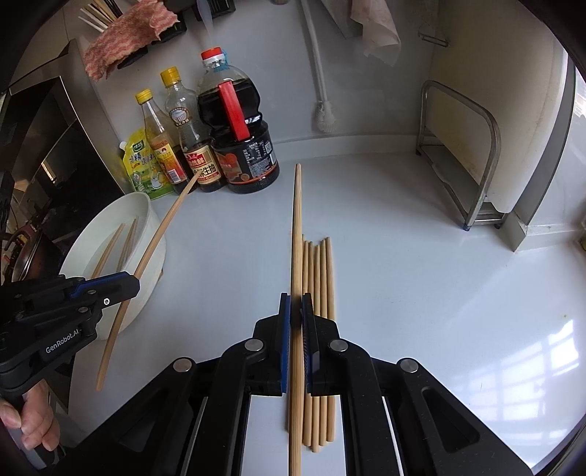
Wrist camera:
**Camera distance of pixel (452, 346)?
A: 9.1 cm B: 17.6 cm C: 34.0 cm D: 65.9 cm**
B: 17.6 cm

**What's the distance to pixel (468, 368) from the camera position?
A: 6.9 cm B: 10.4 cm C: 15.5 cm D: 23.2 cm**
C: 15.5 cm

**Quick one: pixel (223, 90) nearer the lens than pixel (385, 357)?
A: Yes B: No**
B: No

**At what distance from the camera does pixel (158, 178) appear?
A: 4.5 cm B: 20.5 cm C: 9.6 cm D: 43.4 cm**
D: 43.4 cm

**Taking pixel (433, 263) as the closer one, how much farther is pixel (217, 108)?
A: 3.7 cm B: 7.1 cm C: 2.0 cm D: 1.0 cm**
A: 3.7 cm

